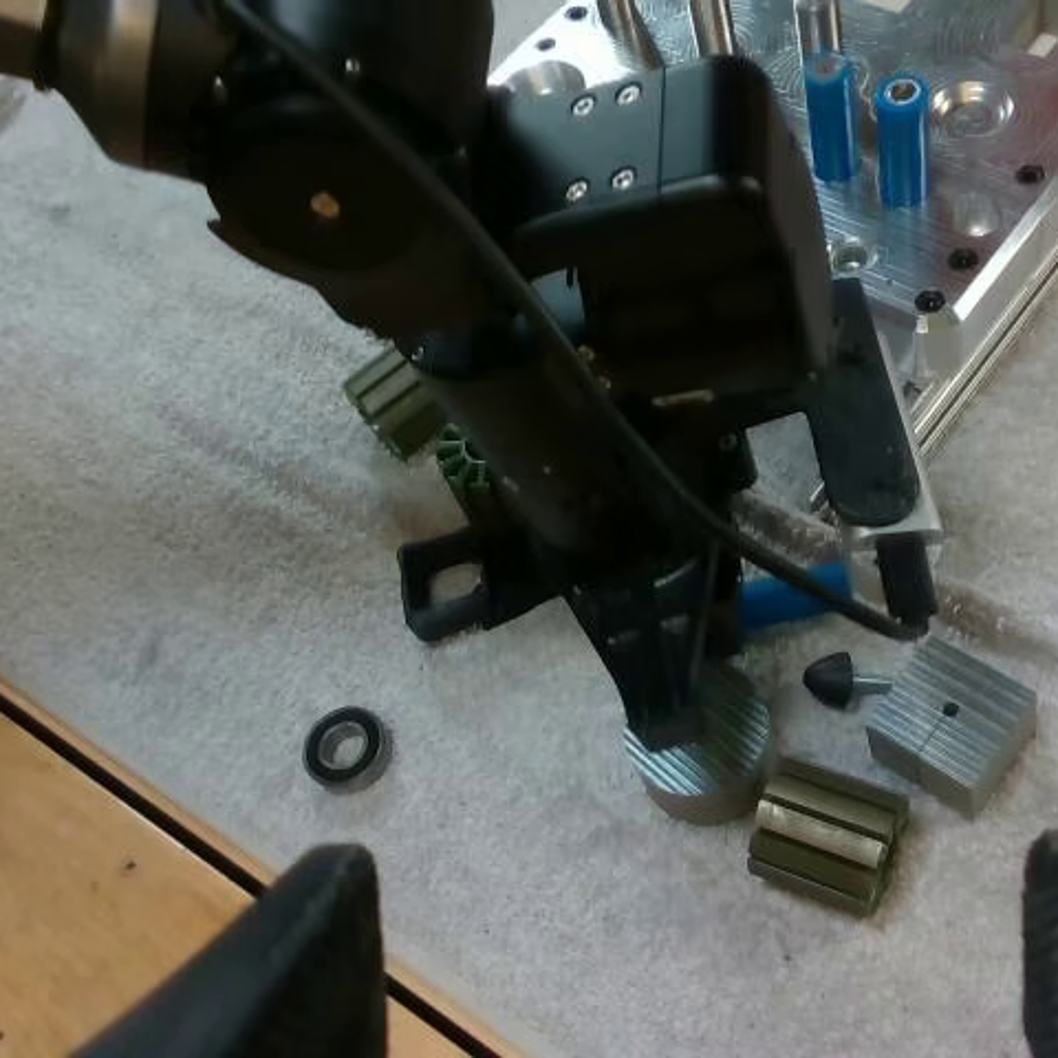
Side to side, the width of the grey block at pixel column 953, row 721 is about five centimetres.
